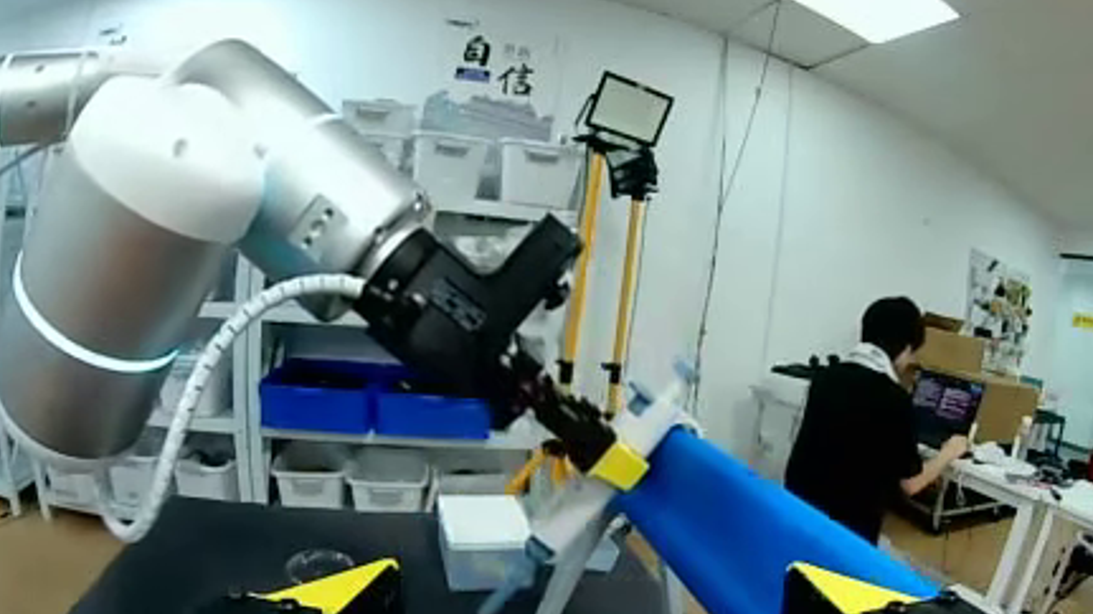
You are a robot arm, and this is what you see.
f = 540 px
Question: The white box at (538,171) width?
[a] 0.51 m
[b] 0.26 m
Answer: [b] 0.26 m

